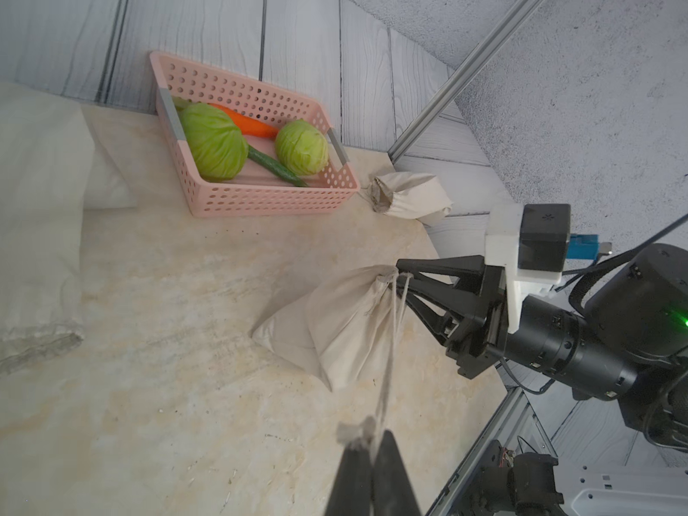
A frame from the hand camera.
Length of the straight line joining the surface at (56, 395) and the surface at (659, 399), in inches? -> 19.7 in
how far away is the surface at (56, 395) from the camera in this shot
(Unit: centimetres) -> 27.7 cm
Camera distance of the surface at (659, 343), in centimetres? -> 16.5 cm
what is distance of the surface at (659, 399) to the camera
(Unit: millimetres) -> 188 mm
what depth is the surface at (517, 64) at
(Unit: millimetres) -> 666 mm
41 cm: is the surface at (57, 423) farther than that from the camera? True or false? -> false
